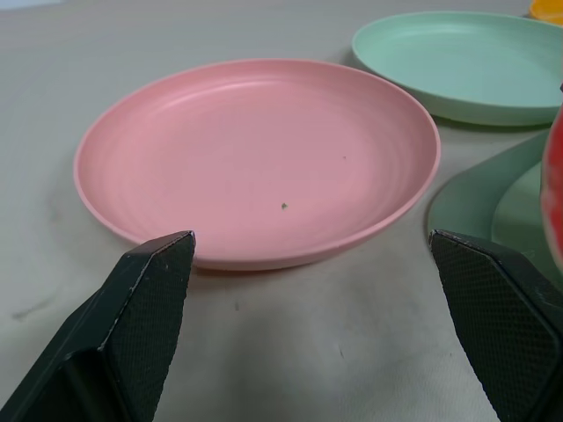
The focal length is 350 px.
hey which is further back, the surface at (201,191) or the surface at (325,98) The surface at (325,98)
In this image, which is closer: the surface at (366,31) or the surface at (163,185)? The surface at (163,185)
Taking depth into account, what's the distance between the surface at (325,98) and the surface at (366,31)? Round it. About 4 inches
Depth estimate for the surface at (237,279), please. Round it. About 6 inches
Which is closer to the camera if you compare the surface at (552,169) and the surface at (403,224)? The surface at (552,169)
